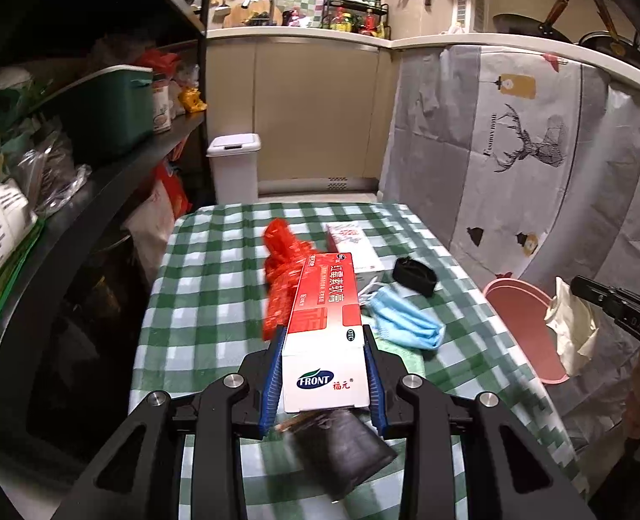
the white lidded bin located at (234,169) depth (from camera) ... 0.87 meters
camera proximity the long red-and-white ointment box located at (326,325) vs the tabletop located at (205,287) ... the long red-and-white ointment box
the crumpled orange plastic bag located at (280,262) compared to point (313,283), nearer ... point (313,283)
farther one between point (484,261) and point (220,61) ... point (220,61)
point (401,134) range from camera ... 0.98 meters
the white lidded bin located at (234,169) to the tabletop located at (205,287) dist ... 0.67 meters
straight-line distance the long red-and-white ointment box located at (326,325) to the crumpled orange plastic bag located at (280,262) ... 0.20 meters
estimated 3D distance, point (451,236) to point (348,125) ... 0.71 meters
